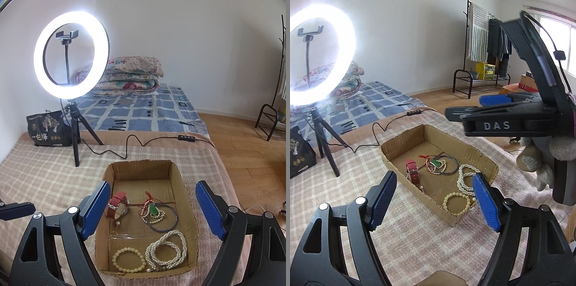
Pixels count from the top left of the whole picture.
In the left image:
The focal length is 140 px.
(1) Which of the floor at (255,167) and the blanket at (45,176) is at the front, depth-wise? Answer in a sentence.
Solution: That's the blanket.
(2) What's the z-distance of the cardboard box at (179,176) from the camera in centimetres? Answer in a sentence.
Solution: It's roughly 29.0 cm from the lens.
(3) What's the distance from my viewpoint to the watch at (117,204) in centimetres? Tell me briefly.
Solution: Roughly 23.7 cm from the viewpoint.
